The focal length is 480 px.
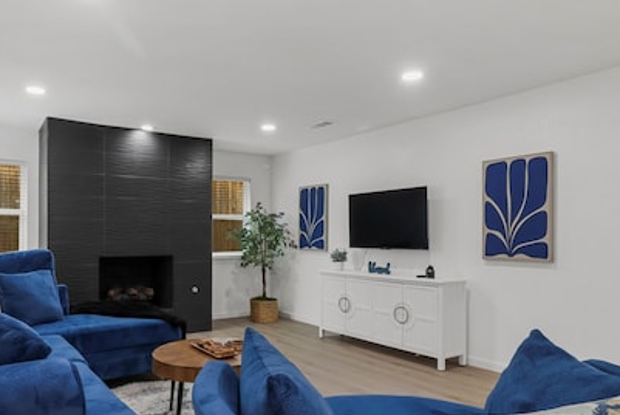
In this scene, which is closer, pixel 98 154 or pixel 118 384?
pixel 118 384

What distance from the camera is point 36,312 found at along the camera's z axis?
3.43m

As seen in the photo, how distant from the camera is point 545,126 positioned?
4.11 meters

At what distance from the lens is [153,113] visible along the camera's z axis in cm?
476

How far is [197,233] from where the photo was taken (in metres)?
5.75

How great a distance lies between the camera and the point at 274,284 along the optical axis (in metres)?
6.96

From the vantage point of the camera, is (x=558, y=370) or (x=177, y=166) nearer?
(x=558, y=370)

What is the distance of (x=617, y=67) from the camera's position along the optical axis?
3738 millimetres

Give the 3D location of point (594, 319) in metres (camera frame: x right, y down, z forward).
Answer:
(2.10, 0.85, 3.72)

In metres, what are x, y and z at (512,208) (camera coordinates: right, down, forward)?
(1.69, 0.02, 4.23)

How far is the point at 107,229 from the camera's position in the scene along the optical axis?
5068 millimetres

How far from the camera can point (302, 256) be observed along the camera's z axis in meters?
6.57

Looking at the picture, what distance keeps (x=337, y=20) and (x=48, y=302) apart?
9.54 feet

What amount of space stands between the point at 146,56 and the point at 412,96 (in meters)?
2.26

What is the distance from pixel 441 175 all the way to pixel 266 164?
2994mm

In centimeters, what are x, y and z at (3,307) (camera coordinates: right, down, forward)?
(-229, 74, 334)

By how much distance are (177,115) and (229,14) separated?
226cm

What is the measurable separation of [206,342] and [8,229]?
12.2ft

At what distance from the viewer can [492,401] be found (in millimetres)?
1609

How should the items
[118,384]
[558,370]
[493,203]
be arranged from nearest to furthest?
1. [558,370]
2. [118,384]
3. [493,203]

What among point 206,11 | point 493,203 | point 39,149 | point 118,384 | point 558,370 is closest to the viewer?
point 558,370

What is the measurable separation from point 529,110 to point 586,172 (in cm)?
71

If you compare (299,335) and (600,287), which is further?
(299,335)
